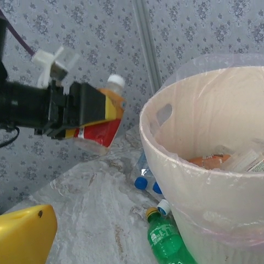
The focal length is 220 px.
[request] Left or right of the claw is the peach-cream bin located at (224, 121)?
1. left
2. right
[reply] 2
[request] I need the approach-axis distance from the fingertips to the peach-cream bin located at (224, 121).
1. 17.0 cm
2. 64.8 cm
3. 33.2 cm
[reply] 3
